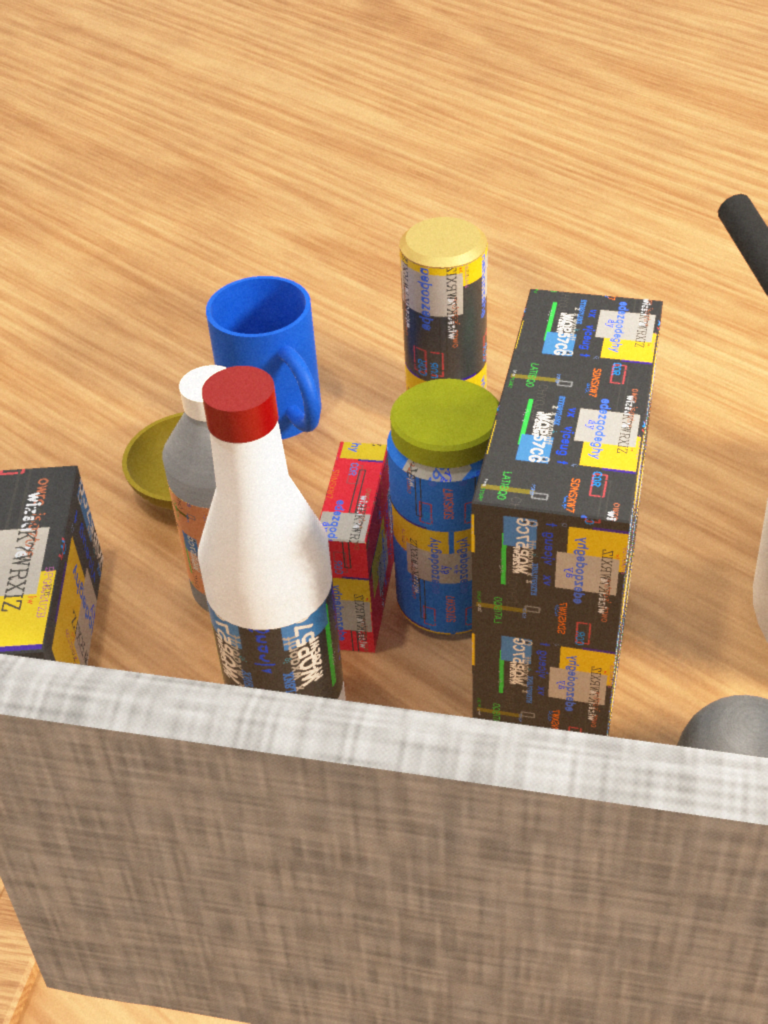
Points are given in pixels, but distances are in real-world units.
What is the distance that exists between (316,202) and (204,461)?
46.3 cm

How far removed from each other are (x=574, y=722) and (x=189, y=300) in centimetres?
51.6

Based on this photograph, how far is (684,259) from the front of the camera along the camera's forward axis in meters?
1.003

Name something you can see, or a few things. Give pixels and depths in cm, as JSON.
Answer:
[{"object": "bottle", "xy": [264, 551], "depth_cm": 57.8}, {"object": "can", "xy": [444, 301], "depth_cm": 79.6}]

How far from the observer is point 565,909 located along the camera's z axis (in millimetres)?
372

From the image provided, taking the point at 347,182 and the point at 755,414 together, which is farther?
the point at 347,182

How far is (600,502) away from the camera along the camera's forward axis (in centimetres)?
52.8

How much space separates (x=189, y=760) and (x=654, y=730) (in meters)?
0.386

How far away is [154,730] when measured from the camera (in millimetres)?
358

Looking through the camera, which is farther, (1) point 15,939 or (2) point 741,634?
(2) point 741,634

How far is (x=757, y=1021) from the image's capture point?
39.2 centimetres

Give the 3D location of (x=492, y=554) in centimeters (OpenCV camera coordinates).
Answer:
(4.5, 1.8, 55.0)

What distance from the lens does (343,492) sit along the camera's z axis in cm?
70.5

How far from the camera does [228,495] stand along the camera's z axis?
567 mm

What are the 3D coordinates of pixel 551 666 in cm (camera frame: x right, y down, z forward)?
(7.5, 6.9, 59.0)

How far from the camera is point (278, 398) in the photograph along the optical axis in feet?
2.791

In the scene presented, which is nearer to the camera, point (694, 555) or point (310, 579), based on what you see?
point (310, 579)

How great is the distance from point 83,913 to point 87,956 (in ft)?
0.094
